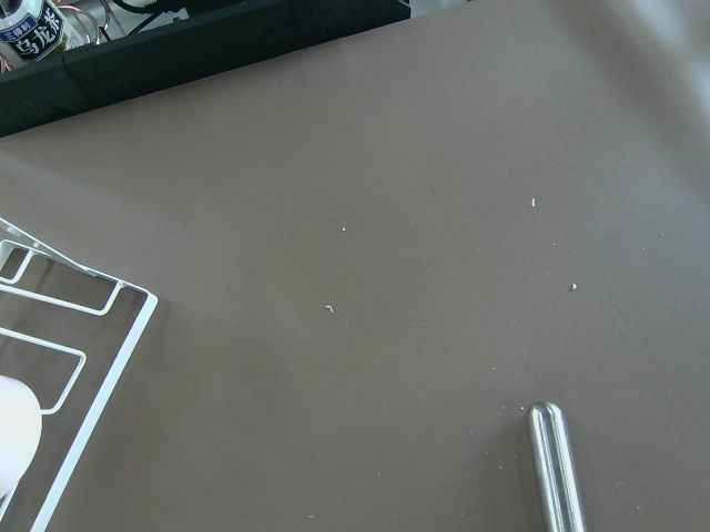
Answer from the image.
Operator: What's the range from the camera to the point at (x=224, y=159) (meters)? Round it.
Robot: Around 0.42 meters
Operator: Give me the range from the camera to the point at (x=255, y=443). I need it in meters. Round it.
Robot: Around 0.35 meters
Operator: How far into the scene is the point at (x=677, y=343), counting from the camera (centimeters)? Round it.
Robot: Around 36 centimeters
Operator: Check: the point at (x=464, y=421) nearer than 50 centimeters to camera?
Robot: Yes
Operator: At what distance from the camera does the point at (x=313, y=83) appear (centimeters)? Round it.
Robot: Around 44 centimeters
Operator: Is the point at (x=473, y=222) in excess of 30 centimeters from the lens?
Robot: Yes
